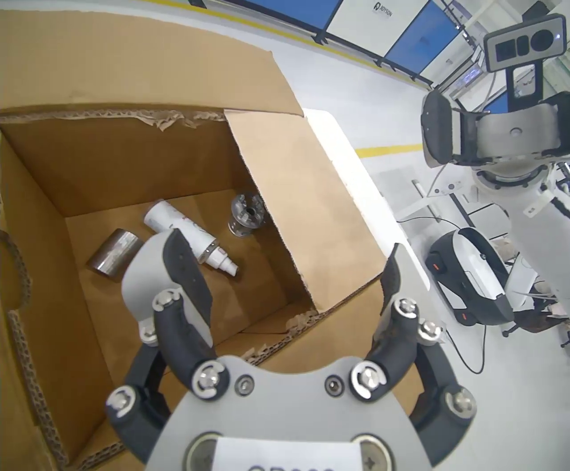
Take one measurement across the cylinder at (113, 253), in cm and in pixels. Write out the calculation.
True size ≈ 5.4 cm
Opposite edges: (100, 274), (129, 232)
Size in pixels = √((129 − 100)² + (274 − 232)²) = 51 px
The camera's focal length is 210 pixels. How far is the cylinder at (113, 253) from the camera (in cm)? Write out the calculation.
Distance = focal length × true size ÷ size in pixels = 210 × 5.4 ÷ 51 = 22.2 cm
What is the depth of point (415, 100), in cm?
351.0
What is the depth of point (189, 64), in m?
0.221
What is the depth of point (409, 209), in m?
1.532
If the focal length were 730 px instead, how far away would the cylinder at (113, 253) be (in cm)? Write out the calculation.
Distance = focal length × true size ÷ size in pixels = 730 × 5.4 ÷ 51 = 77.3 cm
